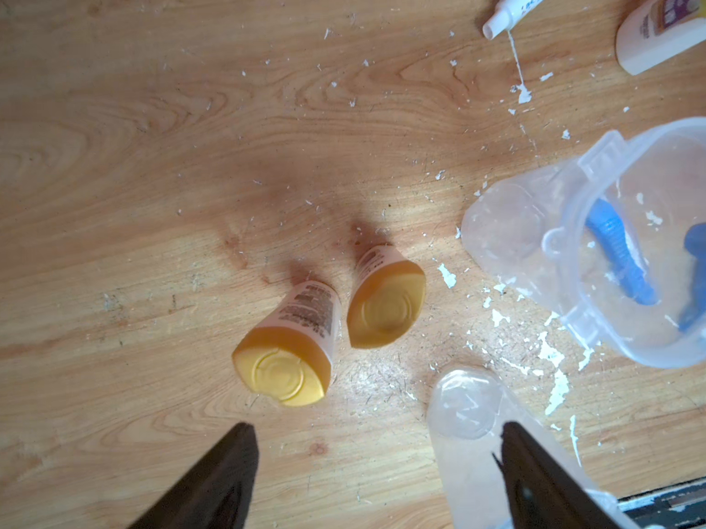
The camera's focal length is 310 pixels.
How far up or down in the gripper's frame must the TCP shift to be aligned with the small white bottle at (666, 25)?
5.0 inches up
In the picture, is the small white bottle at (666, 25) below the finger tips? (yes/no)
no
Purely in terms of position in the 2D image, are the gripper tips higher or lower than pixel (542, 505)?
higher
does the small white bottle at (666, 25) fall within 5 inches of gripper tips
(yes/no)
no
